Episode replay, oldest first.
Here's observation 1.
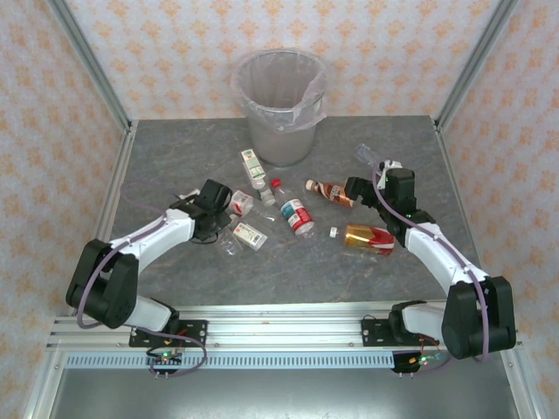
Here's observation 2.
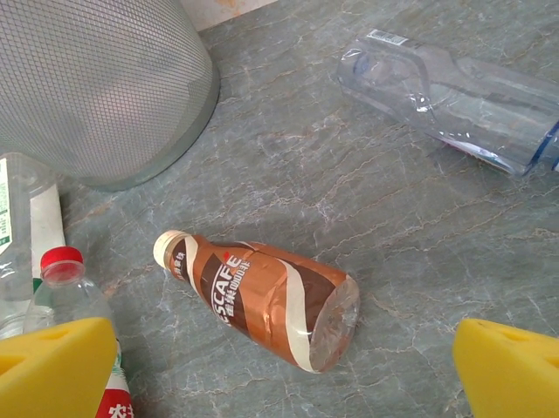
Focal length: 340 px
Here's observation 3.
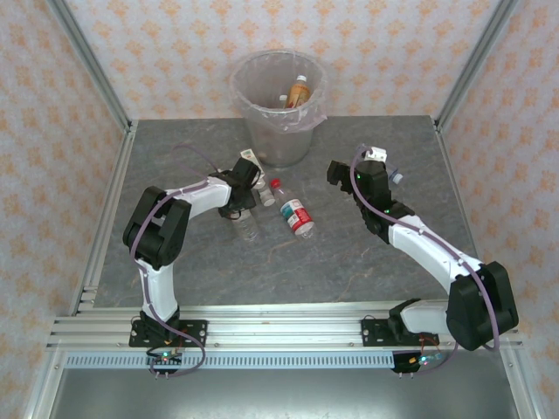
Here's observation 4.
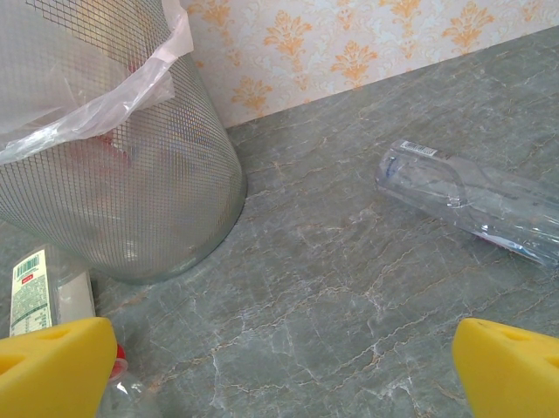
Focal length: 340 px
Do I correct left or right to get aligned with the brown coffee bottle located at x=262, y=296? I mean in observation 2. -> Confirmed: left.
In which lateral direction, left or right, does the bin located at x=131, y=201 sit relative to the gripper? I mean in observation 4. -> That's left.
